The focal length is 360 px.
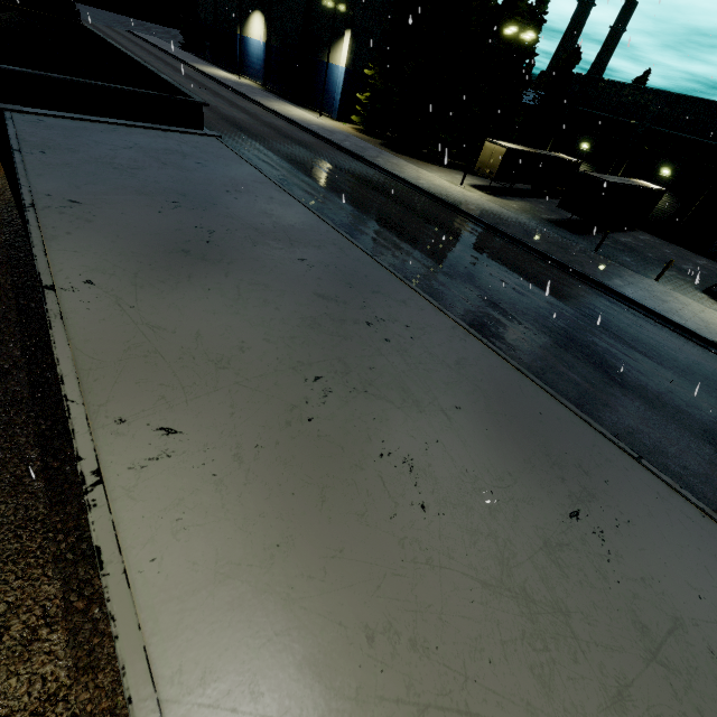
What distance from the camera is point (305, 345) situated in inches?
83.5

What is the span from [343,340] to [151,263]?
4.60 feet

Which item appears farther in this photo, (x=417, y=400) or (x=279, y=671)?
(x=417, y=400)

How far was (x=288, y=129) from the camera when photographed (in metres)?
32.4

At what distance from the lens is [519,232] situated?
2205 cm

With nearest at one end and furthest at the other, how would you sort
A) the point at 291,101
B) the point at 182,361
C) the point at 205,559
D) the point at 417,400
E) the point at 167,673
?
the point at 167,673
the point at 205,559
the point at 182,361
the point at 417,400
the point at 291,101

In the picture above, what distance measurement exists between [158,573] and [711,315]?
25.4 m

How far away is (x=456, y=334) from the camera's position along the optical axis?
2633 millimetres

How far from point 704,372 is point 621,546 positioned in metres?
16.7

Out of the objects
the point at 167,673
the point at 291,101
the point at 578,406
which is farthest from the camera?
the point at 291,101

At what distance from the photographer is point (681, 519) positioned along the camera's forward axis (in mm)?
1768

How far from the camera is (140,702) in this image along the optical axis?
2.90 feet

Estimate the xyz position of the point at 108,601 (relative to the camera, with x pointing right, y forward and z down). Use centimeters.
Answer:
(-71, 102, 69)

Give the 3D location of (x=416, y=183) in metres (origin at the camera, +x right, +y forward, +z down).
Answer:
(4.20, 26.12, -12.78)

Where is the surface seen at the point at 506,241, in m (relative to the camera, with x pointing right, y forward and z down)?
(8.63, 20.84, -6.81)

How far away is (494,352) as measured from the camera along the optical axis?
101 inches

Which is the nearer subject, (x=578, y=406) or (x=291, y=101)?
(x=578, y=406)

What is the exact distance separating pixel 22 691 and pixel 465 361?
5.34 meters

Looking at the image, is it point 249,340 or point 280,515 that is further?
point 249,340

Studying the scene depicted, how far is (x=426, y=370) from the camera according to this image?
7.26 feet

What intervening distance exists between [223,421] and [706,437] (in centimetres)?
1363

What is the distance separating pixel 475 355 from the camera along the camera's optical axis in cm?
247

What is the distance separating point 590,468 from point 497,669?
1.17 metres
